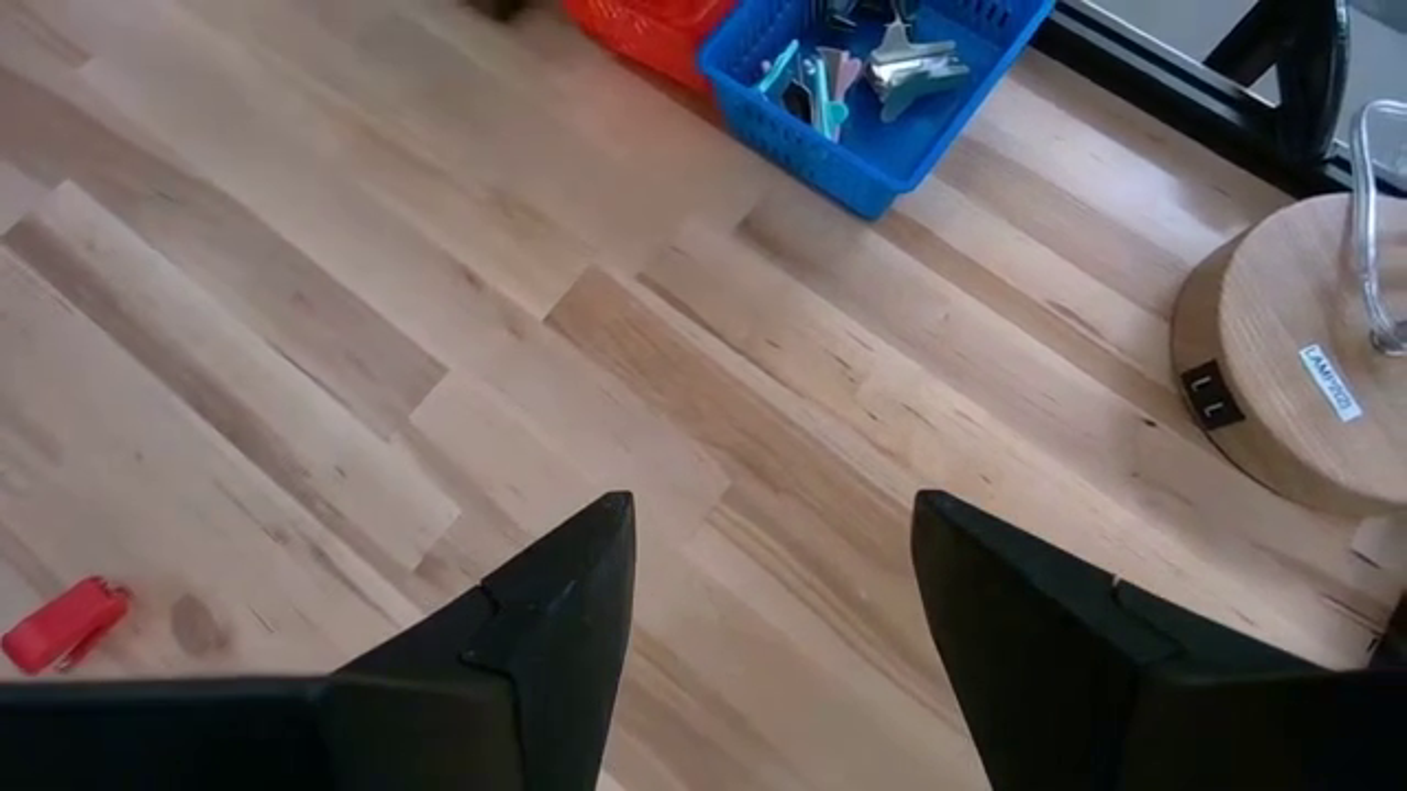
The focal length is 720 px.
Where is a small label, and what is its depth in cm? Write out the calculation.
Position in the image: (1335, 379)
Endpoints: (1305, 345), (1354, 418)
Apparent span = √((1354 - 1305)² + (418 - 345)²) = 88 px
Physical span ≈ 3.4 cm
Distance from the camera = focal length · physical span / apparent span = 720 · 3.4 / 88 = 27.8 cm
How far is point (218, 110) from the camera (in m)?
0.373
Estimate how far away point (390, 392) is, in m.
0.332
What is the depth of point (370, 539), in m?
0.314
